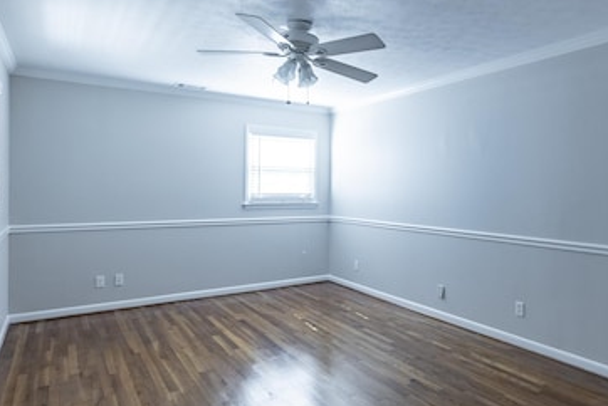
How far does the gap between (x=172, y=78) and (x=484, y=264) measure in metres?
3.61

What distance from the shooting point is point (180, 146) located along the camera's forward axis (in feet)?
18.1

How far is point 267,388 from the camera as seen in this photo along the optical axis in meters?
3.19

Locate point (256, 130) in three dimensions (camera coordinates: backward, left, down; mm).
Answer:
(-5963, 570, -951)

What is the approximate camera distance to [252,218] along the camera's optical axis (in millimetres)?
5976

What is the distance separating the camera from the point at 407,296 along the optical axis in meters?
5.06

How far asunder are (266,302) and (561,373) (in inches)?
126

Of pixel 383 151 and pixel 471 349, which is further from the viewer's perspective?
pixel 383 151

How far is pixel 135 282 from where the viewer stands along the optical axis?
5.37 meters

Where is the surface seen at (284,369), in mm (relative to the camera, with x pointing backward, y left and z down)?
(-3487, 114, 1221)

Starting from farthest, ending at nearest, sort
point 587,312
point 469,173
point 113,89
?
point 113,89 > point 469,173 > point 587,312

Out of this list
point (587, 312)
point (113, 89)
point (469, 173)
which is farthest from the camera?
point (113, 89)

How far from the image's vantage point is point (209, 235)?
18.8 ft

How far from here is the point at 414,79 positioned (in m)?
4.54

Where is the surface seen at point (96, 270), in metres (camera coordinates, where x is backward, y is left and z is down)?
(-5.19, 2.11, 0.69)

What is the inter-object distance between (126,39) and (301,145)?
2.98m

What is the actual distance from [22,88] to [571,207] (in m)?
5.10

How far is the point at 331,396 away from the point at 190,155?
348cm

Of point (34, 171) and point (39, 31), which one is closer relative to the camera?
point (39, 31)

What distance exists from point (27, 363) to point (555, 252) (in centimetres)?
414

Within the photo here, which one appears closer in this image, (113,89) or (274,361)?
(274,361)

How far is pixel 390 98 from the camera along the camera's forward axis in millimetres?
5248

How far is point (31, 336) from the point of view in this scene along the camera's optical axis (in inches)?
177
